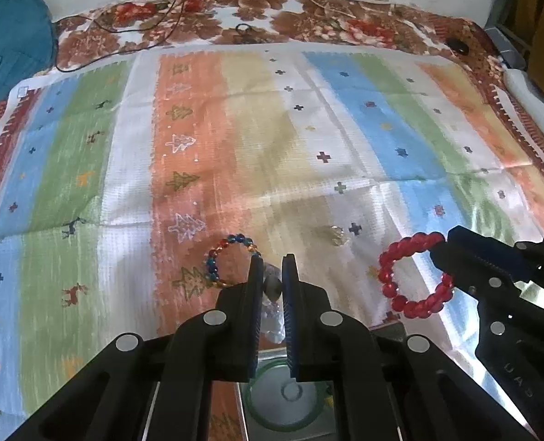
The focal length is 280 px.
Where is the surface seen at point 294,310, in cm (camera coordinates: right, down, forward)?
(0.7, 2.9, 8.7)

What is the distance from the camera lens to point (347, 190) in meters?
0.343

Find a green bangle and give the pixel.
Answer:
(285,396)

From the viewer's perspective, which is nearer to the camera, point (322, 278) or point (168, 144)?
point (322, 278)

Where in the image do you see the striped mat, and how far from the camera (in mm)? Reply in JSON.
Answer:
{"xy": [220, 122], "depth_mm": 391}

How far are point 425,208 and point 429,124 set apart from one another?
8.76 inches

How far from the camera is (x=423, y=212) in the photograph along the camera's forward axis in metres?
0.339

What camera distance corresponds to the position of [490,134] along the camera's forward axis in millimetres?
487

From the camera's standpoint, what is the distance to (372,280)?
288 millimetres

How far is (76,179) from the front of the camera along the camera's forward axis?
310 mm

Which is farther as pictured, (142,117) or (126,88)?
(126,88)

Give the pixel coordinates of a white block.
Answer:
[542, 113]

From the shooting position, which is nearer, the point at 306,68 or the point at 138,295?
the point at 138,295

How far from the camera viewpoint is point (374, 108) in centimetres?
45.2

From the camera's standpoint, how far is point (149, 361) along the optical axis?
6.6 cm

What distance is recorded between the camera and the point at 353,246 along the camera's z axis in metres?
0.308

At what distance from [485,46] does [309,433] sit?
1.216 m

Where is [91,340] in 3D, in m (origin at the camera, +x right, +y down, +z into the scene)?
(-0.175, 0.122, 0.217)

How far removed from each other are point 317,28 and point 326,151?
474 millimetres

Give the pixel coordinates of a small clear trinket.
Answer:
(335, 235)

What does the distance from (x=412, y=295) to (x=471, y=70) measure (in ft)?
2.688
